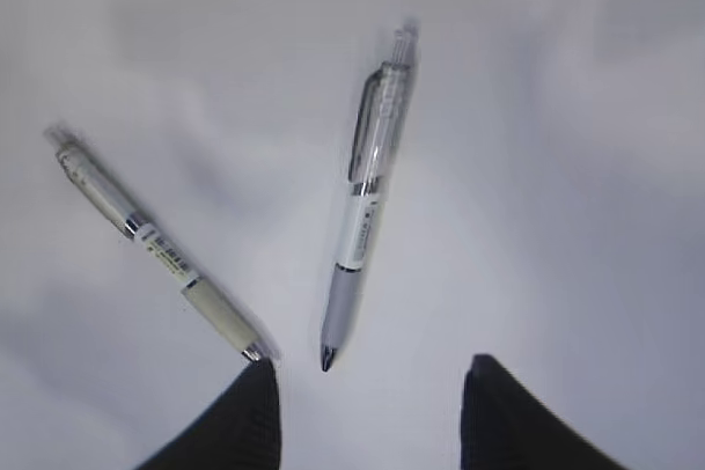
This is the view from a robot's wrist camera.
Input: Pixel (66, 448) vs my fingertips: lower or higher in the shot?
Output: Lower
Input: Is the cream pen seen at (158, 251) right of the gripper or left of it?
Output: Left
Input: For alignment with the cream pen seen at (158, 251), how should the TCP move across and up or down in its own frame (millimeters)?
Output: 93 mm to the left; 34 mm down
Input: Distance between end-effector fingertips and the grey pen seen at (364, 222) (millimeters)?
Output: Approx. 115 mm
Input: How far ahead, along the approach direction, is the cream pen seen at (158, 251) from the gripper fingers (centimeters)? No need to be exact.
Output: Approx. 14 cm
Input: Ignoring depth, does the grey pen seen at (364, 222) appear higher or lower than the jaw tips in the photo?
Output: Higher
